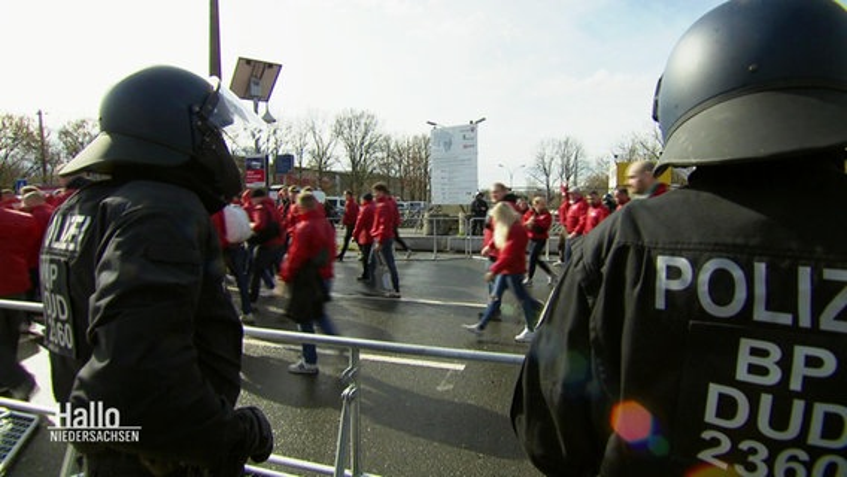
How long do you think the black riot helmet @ (166, 128) is, in feet? A rough figure will do.
Answer: 1 foot
teleop here, will the black riot helmet @ (166, 128) fit between the pads at 0.3 feet open?
A. Yes B. No
Answer: B.
